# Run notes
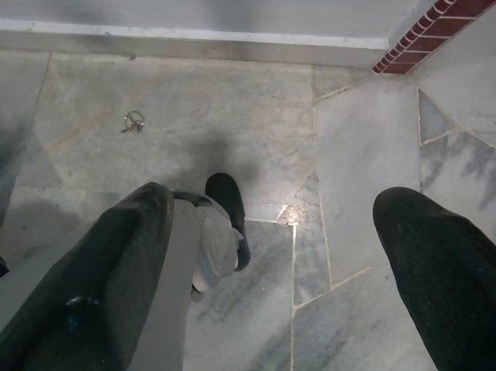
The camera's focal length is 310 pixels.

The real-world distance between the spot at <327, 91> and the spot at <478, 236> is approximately 616 mm.
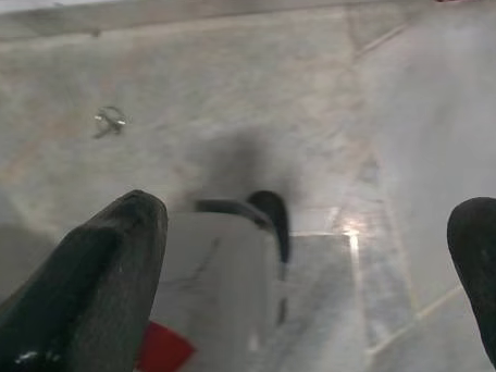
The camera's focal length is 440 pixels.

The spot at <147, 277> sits 91 mm from the camera.
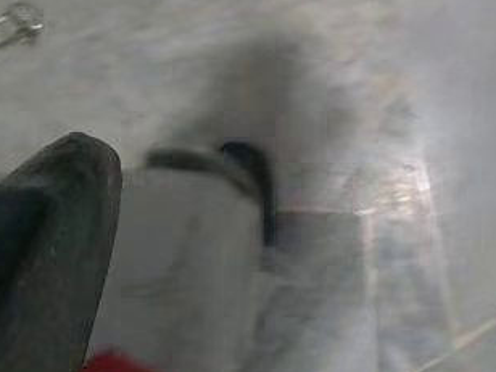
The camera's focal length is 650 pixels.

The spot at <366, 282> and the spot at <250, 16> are 278 mm apart.
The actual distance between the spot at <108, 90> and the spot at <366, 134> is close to 257 mm.
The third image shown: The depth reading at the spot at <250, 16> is 625 mm.
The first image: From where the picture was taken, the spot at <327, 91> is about 639 mm away.
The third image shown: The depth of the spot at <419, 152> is 613 mm.
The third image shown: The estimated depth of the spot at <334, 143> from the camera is 623 mm.
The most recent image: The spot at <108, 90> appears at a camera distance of 650 mm.
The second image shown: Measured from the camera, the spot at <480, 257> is 84 mm away.
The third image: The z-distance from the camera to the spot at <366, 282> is 628 mm.
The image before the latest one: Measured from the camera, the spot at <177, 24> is 657 mm away.
